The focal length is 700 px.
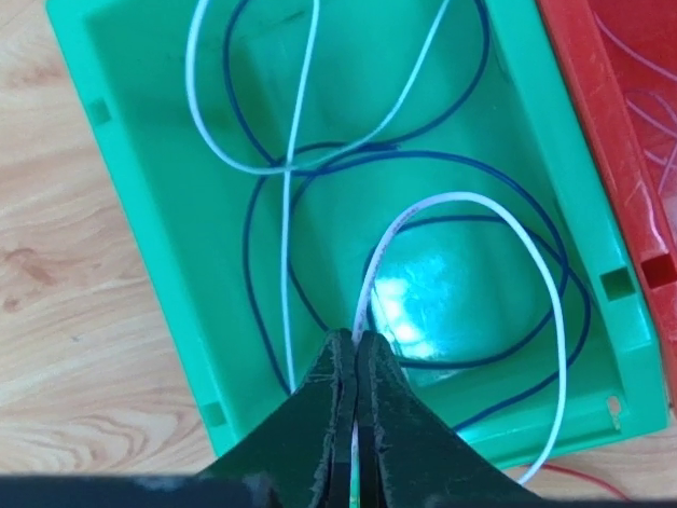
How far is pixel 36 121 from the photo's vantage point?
0.292 metres

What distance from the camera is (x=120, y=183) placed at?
19.5cm

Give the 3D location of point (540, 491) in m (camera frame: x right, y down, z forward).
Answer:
(0.073, 0.086, 0.249)

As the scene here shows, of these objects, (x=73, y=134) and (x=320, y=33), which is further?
(x=73, y=134)

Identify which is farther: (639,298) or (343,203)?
(343,203)

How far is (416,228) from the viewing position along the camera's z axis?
251mm

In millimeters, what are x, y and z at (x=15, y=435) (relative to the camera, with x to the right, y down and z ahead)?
(-143, 80, 312)

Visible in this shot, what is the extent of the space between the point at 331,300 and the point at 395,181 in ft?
0.164

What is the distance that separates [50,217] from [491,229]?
181 millimetres

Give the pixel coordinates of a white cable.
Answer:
(303,47)

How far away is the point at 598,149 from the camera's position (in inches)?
6.28

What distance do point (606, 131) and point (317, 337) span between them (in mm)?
135

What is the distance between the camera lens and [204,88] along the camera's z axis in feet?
0.759

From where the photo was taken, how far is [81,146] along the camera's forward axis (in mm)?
287

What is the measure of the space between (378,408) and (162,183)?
0.121 metres

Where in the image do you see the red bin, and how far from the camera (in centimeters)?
(576, 76), 15.9 centimeters

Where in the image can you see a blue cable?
(423, 153)

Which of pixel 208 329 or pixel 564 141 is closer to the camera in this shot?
pixel 564 141

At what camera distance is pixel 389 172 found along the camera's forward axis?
0.822ft

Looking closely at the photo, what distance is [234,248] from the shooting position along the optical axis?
0.222m
